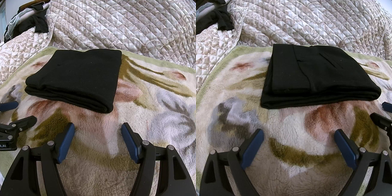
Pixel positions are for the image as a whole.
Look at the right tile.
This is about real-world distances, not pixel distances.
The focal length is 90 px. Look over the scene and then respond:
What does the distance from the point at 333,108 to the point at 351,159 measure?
3.39 inches

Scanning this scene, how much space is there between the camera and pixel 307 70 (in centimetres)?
14.8

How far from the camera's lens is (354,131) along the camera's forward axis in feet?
0.325

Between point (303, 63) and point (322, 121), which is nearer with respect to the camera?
point (322, 121)

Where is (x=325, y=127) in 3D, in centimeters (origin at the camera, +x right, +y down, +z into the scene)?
(4.1, 3.8, 11.1)

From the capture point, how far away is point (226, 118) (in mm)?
109

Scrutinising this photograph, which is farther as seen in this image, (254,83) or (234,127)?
(254,83)

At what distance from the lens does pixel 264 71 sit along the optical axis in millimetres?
196

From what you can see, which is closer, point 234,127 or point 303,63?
point 234,127

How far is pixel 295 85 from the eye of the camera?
4.73 inches

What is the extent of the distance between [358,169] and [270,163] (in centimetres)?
8.4

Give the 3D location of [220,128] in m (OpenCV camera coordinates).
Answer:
(-0.105, 0.040, 0.096)

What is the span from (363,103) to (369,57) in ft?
1.248

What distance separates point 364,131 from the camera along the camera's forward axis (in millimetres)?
94

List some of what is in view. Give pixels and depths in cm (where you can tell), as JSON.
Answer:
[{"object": "fluffy floral blanket", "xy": [292, 125], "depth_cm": 11.7}, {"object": "black pants", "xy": [315, 75], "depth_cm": 13.7}, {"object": "quilted beige floral bedspread", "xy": [315, 22]}]

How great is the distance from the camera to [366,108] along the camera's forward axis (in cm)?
12.2

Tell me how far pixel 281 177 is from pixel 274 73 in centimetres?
14.0

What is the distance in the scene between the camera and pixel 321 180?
6.3 centimetres
